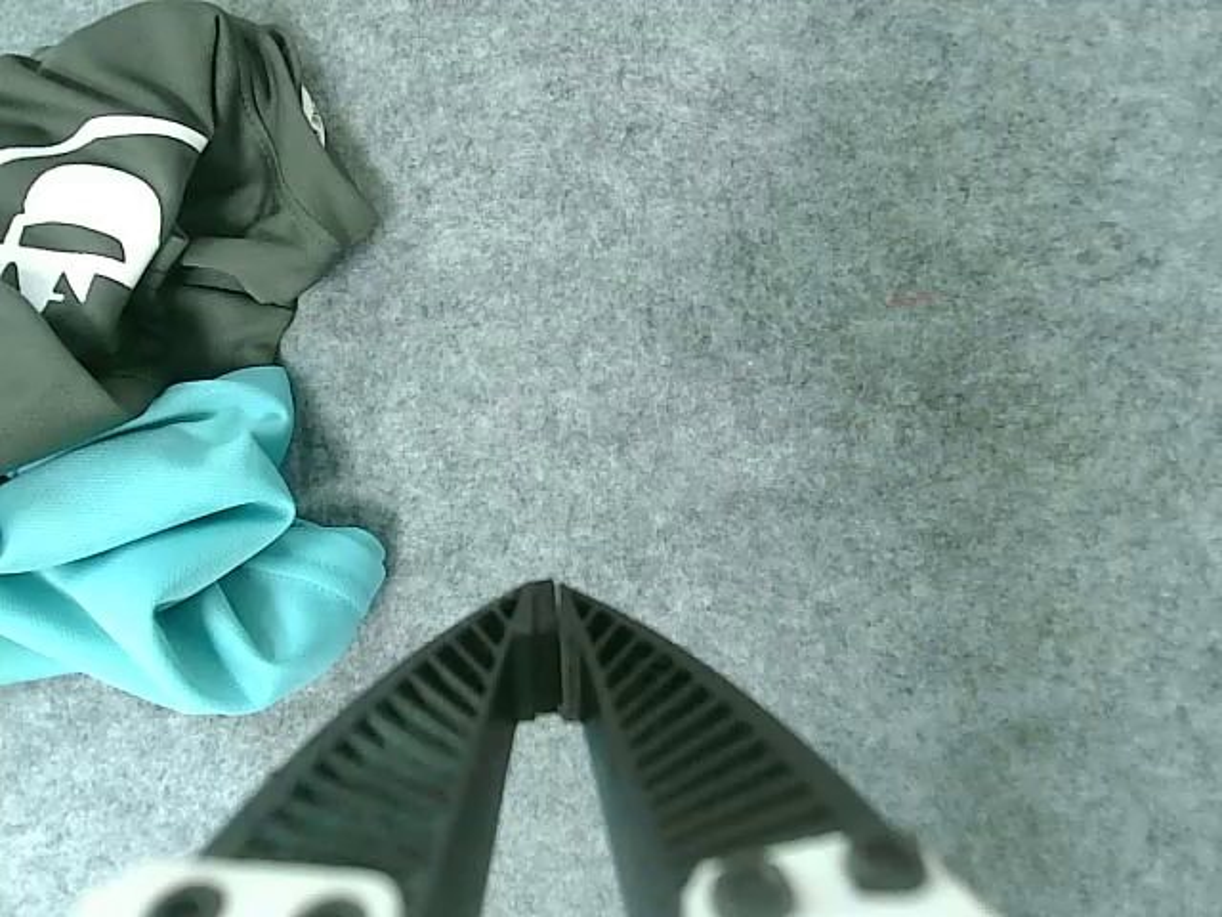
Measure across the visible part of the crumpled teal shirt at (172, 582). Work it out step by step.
Real size ≈ 8.7 cm
Endpoints: (94, 441), (245, 714)
Size in pixels = √((245 - 94)² + (714 - 441)²) = 312 px
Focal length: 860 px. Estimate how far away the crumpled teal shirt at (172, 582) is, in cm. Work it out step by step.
Distance from the camera = focal length × real size / size in pixels = 860 × 8.7 / 312 = 24.0 cm
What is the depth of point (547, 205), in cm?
27.7
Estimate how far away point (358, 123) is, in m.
0.28
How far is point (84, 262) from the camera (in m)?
0.24
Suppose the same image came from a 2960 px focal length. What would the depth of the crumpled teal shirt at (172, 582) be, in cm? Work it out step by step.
Distance from the camera = focal length × real size / size in pixels = 2960 × 8.7 / 312 = 82.5 cm
